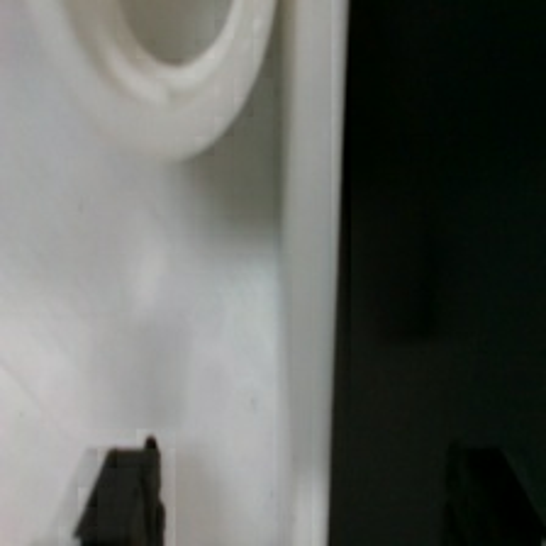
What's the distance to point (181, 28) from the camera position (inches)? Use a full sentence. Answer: Along the camera's viewing axis, point (181, 28) is 3.3 inches out.
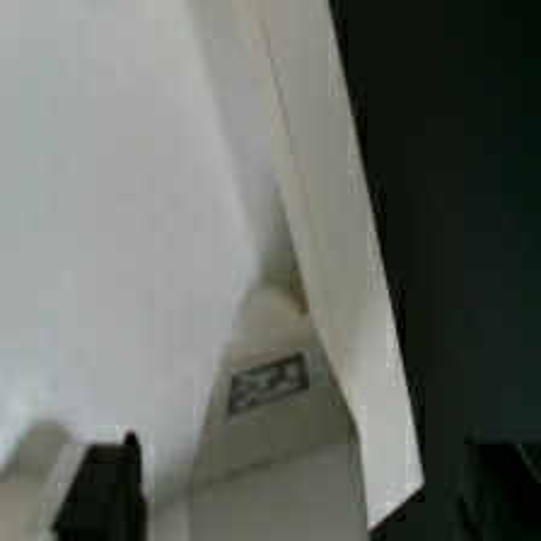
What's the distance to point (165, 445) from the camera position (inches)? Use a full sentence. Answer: Along the camera's viewing axis, point (165, 445) is 6.4 inches out.
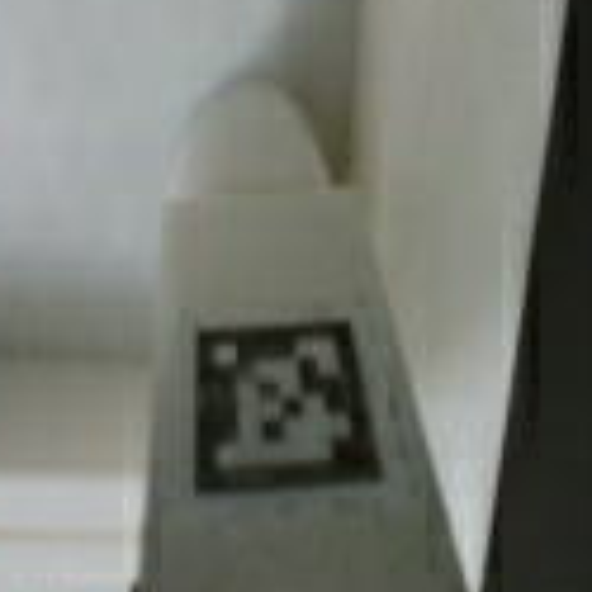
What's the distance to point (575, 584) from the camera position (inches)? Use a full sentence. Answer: Along the camera's viewing axis, point (575, 584) is 7.3 inches out.
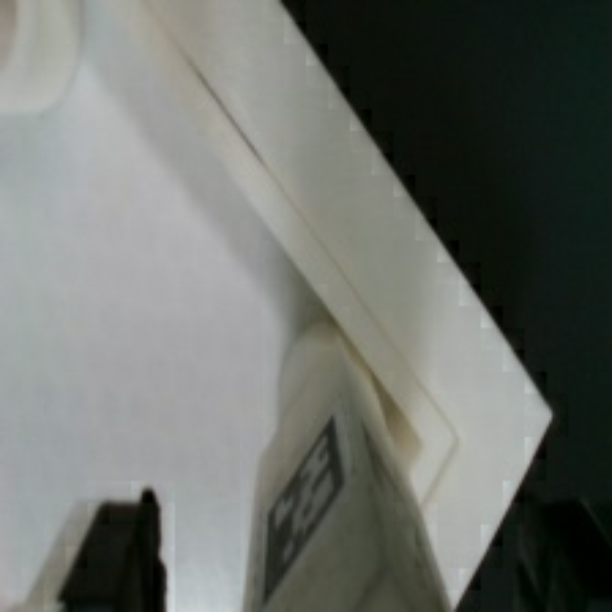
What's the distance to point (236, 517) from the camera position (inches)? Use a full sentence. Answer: Along the camera's viewing axis, point (236, 517) is 5.9 inches out.
